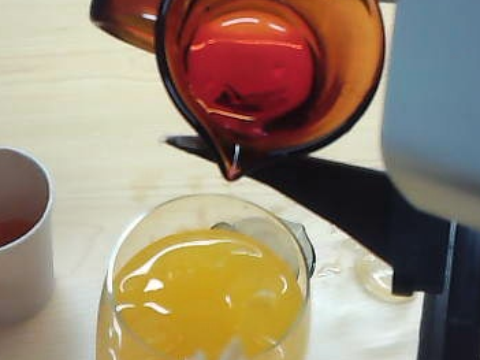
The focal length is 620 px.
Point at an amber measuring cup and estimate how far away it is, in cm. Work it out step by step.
Pixel: (263, 33)
Edge pixels: (163, 81), (377, 0)
Size in the image = √((377 - 163)² + (81 - 0)²) = 229 px
True size ≈ 5.7 cm
Depth = focal length · true size / size in the image = 620 · 5.7 / 229 = 15.4 cm
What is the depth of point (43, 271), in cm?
36.9
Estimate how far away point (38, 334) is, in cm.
38.5
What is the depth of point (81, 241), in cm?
43.5
